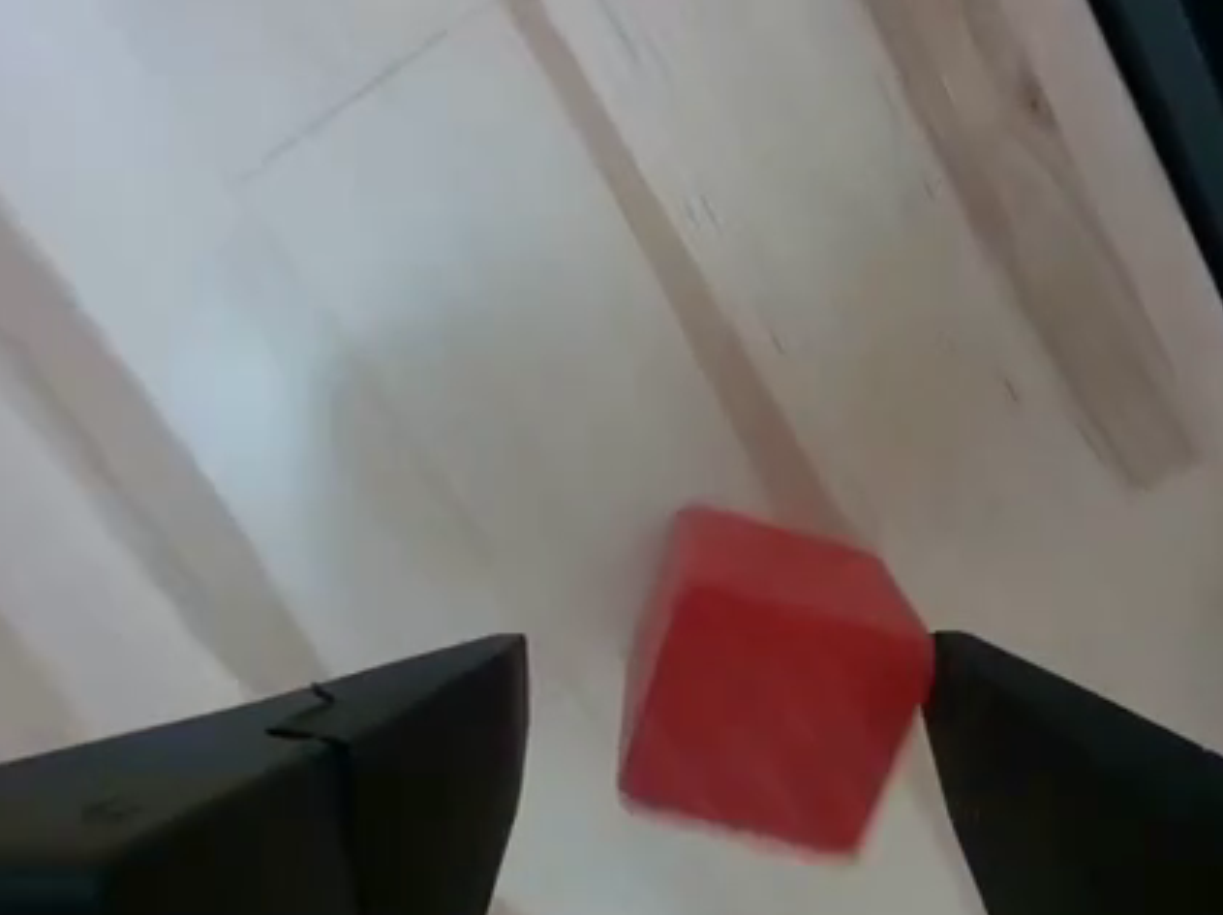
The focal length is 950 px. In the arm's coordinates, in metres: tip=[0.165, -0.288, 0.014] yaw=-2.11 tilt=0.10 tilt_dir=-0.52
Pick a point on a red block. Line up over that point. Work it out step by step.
Red block: pixel (771, 681)
Where the gripper would land: (729, 678)
Offset right in the image ≈ 0.003 m
Offset up in the image ≈ 0.004 m
Image right, in the arm's axes = (cos(yaw), sin(yaw)) = (cos(-2.11), sin(-2.11)) = (-0.513, -0.858)
Image up, in the arm's axes = (-sin(yaw), cos(yaw)) = (0.858, -0.513)
Move = offset right * image right + offset up * image up = 0.003 * (-0.513, -0.858) + 0.004 * (0.858, -0.513) = (0.002, -0.005) m
Target = tip + move = (0.165, -0.288) + (0.002, -0.005) = (0.167, -0.293) m
Distance to move = sqrt(0.002^2 + (-0.005)^2) = 0.005 m
Lined up before moving (within 0.02 m)? 0.005 < 0.02, so yes
